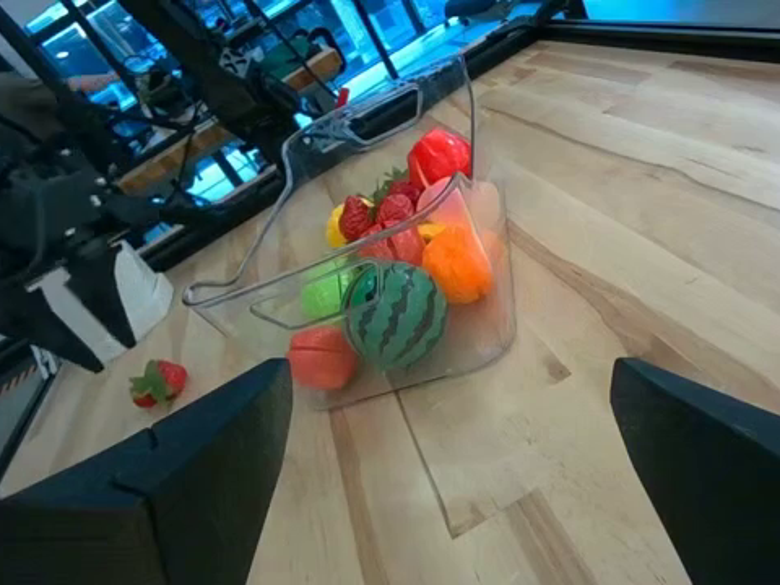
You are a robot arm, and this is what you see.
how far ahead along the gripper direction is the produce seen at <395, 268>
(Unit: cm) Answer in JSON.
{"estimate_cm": 18.9}
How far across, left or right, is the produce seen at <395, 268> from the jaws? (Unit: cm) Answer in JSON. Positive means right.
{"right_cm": -2.3}
